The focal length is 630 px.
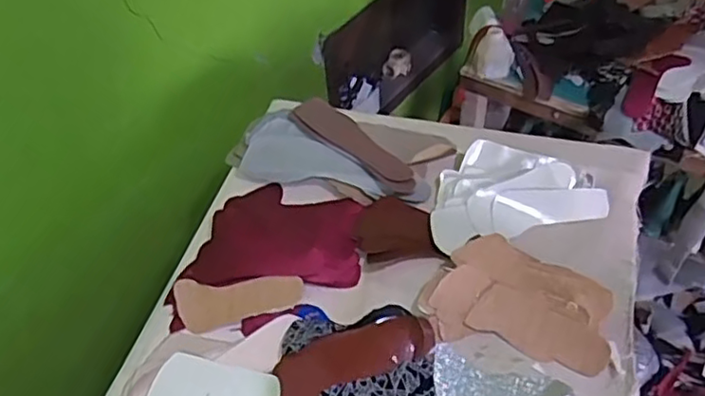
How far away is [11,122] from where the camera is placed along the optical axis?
3.180ft

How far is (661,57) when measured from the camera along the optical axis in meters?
1.20

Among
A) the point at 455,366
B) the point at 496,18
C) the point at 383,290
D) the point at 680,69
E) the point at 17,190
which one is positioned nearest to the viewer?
the point at 455,366

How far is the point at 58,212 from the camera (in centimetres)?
109.8

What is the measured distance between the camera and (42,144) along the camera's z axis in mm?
1014

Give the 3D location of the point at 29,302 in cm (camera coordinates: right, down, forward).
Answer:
(-58.1, 18.8, 113.7)

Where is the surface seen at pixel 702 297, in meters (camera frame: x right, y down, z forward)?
(0.913, 0.260, 1.641)

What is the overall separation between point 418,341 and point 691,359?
43.62 inches

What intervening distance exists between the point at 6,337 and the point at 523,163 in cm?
94.2

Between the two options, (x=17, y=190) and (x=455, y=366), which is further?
(x=17, y=190)

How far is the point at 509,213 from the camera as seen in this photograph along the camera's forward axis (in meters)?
0.89

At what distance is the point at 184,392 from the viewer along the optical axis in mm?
731

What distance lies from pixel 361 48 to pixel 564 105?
36.55 inches

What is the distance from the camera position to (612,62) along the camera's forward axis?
4.069ft

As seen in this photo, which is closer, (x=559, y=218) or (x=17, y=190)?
(x=559, y=218)

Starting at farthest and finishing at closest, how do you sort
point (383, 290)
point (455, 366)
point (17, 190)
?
point (17, 190) → point (383, 290) → point (455, 366)

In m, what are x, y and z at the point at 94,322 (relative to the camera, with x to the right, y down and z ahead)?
(-0.531, 0.256, 1.298)

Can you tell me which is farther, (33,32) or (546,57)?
(546,57)

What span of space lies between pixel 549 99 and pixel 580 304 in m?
0.61

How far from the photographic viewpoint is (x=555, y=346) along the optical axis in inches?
30.17

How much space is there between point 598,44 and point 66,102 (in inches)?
38.61

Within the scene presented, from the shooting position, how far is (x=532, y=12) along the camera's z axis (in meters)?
1.42

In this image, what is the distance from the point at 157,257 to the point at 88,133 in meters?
0.36
